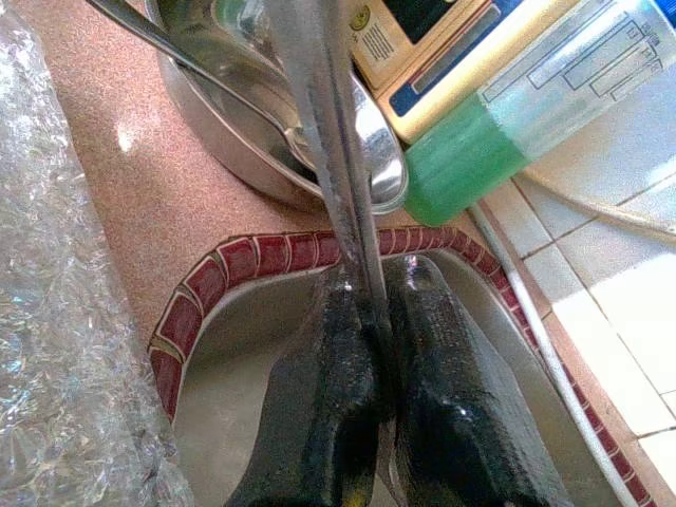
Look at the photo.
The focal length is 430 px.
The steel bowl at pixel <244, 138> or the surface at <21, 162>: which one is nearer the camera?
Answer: surface at <21, 162>
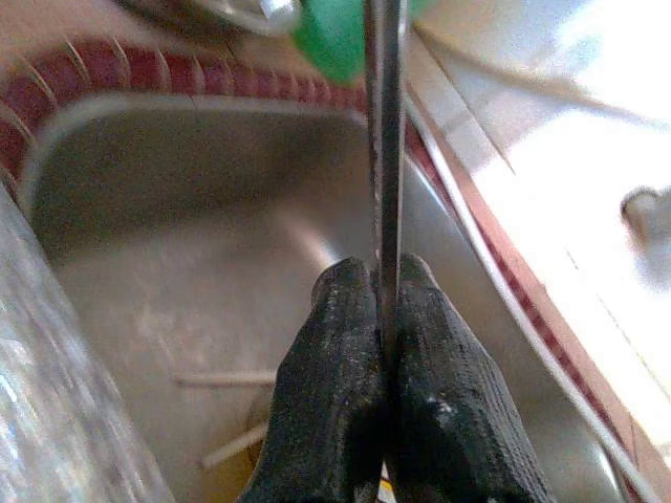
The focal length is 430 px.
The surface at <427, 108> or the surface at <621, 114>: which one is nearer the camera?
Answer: surface at <621, 114>
